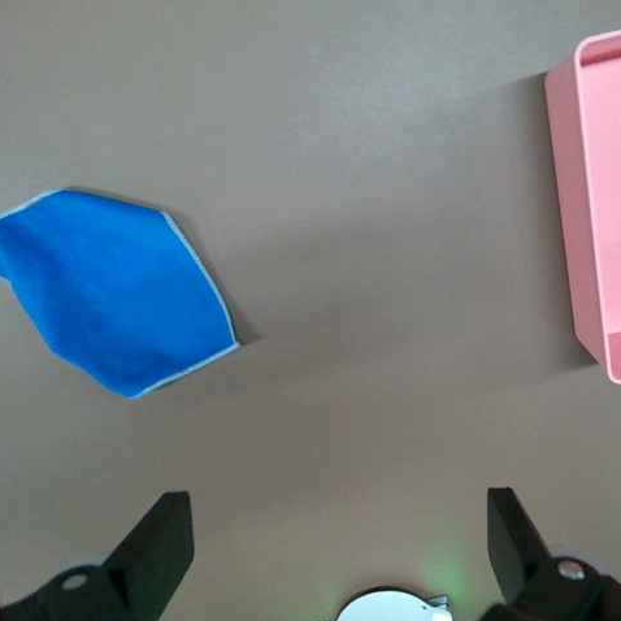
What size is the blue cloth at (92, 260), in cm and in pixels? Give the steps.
Real size ≈ 24.3 cm
Edge pixels: (38, 196), (186, 372)
Size in the image = √((186 − 38)² + (372 − 196)²) = 230 px
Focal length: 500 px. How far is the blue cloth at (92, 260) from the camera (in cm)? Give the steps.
Depth = focal length × real size ÷ size in the image = 500 × 24.3 ÷ 230 = 52.8 cm
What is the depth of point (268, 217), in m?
0.55
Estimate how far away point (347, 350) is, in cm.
59.3
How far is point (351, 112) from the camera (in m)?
0.52
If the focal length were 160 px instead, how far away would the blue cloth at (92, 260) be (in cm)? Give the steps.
Depth = focal length × real size ÷ size in the image = 160 × 24.3 ÷ 230 = 16.9 cm
